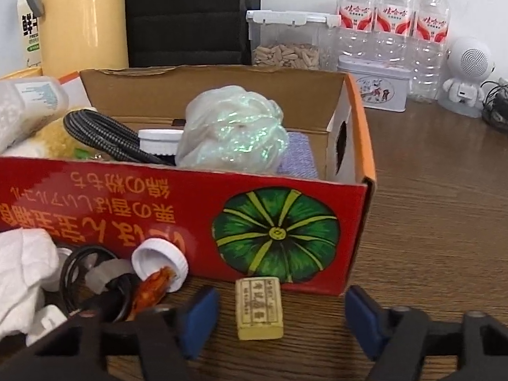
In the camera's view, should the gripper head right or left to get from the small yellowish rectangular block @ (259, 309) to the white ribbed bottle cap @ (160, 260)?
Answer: Left
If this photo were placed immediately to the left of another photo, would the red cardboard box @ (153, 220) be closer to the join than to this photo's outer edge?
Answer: No
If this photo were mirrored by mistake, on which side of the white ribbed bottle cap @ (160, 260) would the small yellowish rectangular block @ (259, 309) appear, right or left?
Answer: Left
